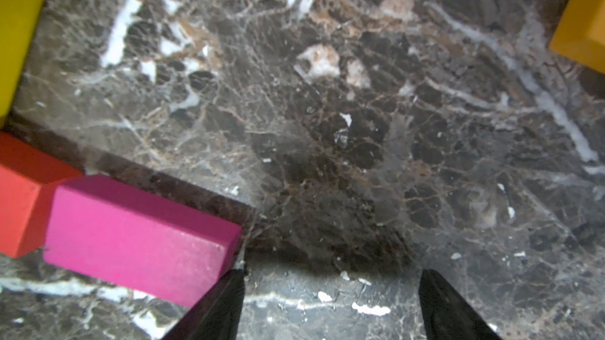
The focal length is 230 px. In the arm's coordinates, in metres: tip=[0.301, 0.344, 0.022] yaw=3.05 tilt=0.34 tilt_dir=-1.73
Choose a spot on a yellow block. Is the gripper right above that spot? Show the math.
Yellow block: at (600, 25)
Spot straight below the gripper: (330, 268)
Offset right in the picture ~ 0.086 m
Offset up in the picture ~ 0.089 m
Picture right, in the arm's axes = (cos(yaw), sin(yaw)) = (cos(3.05), sin(3.05)) = (-0.996, 0.091)
Picture up, in the arm's axes = (-sin(yaw), cos(yaw)) = (-0.091, -0.996)
Move = offset right * picture right + offset up * picture up = 0.086 * (-0.996, 0.091) + 0.089 * (-0.091, -0.996) = (-0.094, -0.081) m
New position = tip + move = (0.301, 0.344) + (-0.094, -0.081) = (0.207, 0.263) m
Distance to move = sqrt((-0.094)**2 + (-0.081)**2) = 0.124 m
Lined up (within 0.02 m)? 0.124 >= 0.02, so no
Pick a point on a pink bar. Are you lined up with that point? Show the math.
Pink bar: at (126, 237)
Spot straight below the gripper: (330, 268)
Offset right in the picture ~ -0.071 m
Offset up in the picture ~ 0.023 m
Picture right, in the arm's axes = (cos(yaw), sin(yaw)) = (cos(3.05), sin(3.05)) = (-0.996, 0.091)
Picture up, in the arm's axes = (-sin(yaw), cos(yaw)) = (-0.091, -0.996)
Move = offset right * picture right + offset up * picture up = -0.071 * (-0.996, 0.091) + 0.023 * (-0.091, -0.996) = (0.069, -0.029) m
New position = tip + move = (0.301, 0.344) + (0.069, -0.029) = (0.370, 0.315) m
Distance to move = sqrt(0.069**2 + (-0.029)**2) = 0.075 m
Lined up (within 0.02 m)? 0.075 >= 0.02, so no
